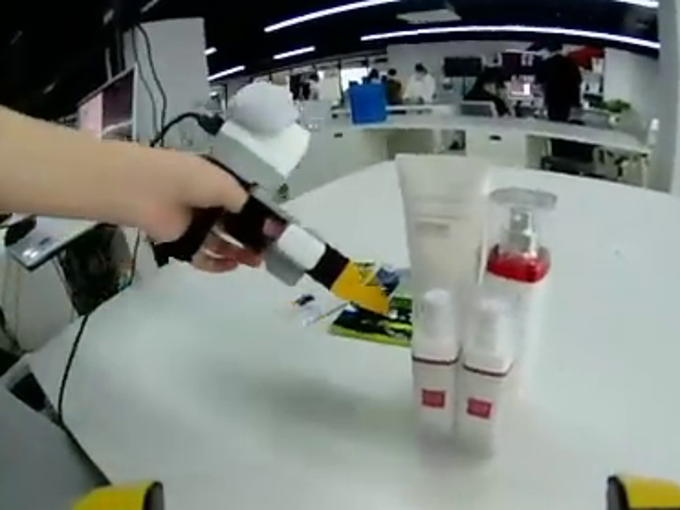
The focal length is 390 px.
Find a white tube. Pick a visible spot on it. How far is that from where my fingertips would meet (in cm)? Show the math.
Where the fingertips would meet: pixel (417, 470), depth ≈ 12.8 cm
White tube: pixel (444, 188), depth ≈ 22.4 cm
Ahead = object depth - fingertip depth = 22.4 - 12.8 = 9.6 cm
Right of the fingertips ≈ 2.5 cm
Down from the fingertips ≈ -13.2 cm
Distance = sqrt(ahead^2 + right^2 + down^2) = sqrt(9.6^2 + 2.5^2 + (-13.2)^2) = 16.5 cm
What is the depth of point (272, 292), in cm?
48.1
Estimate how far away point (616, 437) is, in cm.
24.4
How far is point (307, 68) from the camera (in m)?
4.97
